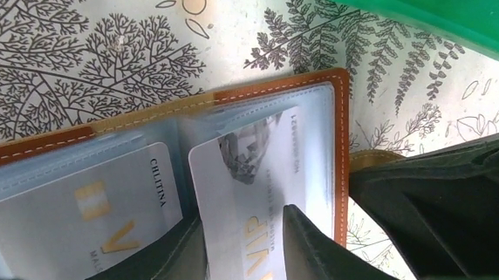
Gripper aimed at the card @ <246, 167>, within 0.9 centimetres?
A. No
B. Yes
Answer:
A. No
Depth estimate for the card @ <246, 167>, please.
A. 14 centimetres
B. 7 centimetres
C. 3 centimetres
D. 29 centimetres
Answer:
A. 14 centimetres
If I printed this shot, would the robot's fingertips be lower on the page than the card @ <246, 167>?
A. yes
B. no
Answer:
A. yes
